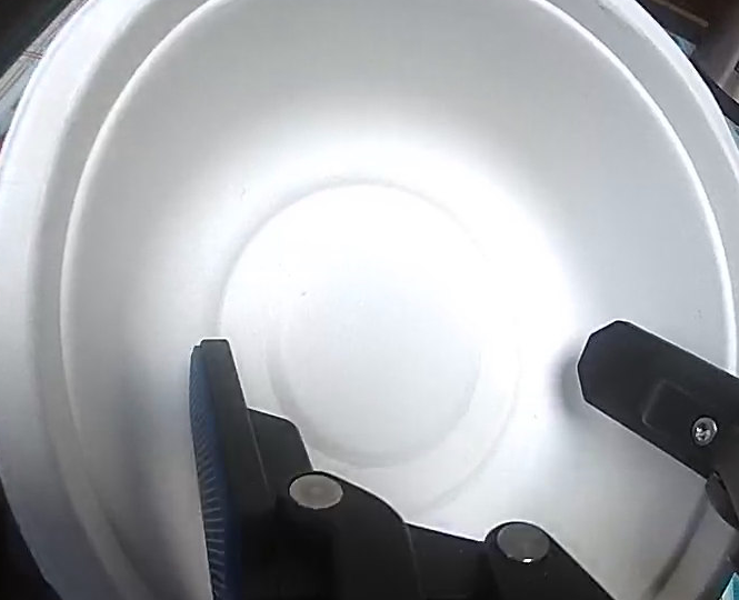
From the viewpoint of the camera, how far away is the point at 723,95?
1.999 ft

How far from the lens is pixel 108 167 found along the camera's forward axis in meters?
0.096

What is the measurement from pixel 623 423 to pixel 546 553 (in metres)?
0.063

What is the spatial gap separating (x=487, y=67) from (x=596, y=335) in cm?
6.1

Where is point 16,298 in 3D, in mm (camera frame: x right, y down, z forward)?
(-44, 1, 78)

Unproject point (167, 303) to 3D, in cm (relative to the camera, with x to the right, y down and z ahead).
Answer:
(-3.6, 0.1, 12.0)

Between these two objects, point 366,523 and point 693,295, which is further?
point 693,295

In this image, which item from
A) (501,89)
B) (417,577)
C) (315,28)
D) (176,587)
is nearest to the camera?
(417,577)

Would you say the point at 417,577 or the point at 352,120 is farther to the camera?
the point at 352,120

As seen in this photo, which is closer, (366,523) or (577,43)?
(366,523)

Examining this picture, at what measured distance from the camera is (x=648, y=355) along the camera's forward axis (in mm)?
132

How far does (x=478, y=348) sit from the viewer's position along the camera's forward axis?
15.6 centimetres

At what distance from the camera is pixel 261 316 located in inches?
5.43

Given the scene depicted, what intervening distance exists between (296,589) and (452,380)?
0.083 meters

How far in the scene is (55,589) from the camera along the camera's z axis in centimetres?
7.1

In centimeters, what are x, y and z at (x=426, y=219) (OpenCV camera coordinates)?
(1.3, -1.8, 15.4)

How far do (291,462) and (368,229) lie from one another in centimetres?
6.8

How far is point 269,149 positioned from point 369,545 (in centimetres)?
8.4

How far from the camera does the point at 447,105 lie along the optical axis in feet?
0.477

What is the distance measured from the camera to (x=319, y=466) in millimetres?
139

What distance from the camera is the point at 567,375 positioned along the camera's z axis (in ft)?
0.515

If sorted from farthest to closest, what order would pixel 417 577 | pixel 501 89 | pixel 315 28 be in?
pixel 501 89
pixel 315 28
pixel 417 577

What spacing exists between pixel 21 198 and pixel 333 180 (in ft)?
0.250
